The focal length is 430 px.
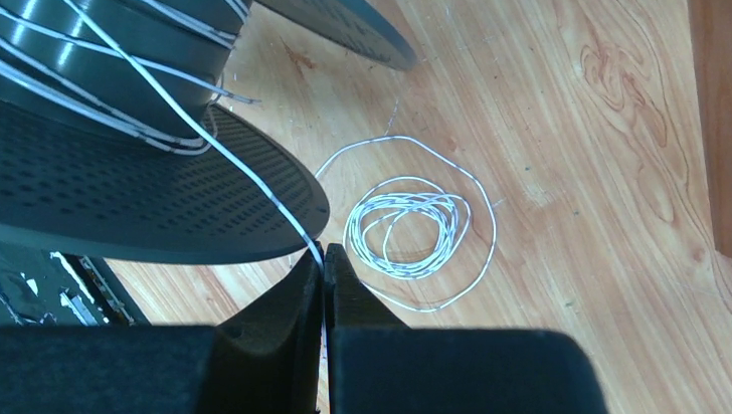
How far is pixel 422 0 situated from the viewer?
0.864 feet

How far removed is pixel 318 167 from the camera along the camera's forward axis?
0.960 feet

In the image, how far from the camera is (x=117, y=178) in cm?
10.5

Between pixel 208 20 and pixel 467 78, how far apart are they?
0.609 ft

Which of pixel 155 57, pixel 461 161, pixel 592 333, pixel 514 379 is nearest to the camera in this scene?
pixel 514 379

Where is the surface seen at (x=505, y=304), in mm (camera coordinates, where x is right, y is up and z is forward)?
(99, -70, 315)

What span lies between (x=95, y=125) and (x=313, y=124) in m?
0.177

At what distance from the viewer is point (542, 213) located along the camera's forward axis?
0.297 m

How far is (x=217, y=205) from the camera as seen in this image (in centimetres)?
12.0

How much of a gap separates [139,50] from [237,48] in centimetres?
16.8

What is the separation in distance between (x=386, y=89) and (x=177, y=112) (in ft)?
0.563

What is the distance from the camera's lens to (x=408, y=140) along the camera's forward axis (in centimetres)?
28.6

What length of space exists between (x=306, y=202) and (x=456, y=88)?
0.163 metres

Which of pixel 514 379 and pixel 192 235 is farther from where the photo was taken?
pixel 192 235

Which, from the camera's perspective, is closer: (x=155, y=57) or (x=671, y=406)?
(x=155, y=57)

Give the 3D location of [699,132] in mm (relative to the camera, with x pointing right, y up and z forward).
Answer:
(210, 47, 280)

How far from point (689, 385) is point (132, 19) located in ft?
1.345

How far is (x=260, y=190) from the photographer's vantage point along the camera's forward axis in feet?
0.472

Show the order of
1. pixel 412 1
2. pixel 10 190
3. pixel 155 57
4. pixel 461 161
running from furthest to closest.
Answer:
pixel 461 161 → pixel 412 1 → pixel 155 57 → pixel 10 190

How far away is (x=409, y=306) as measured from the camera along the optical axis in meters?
0.317

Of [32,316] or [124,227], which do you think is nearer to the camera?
[124,227]

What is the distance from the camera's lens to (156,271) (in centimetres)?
31.6

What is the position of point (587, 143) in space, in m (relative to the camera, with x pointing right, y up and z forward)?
(0.142, 0.041, 0.283)
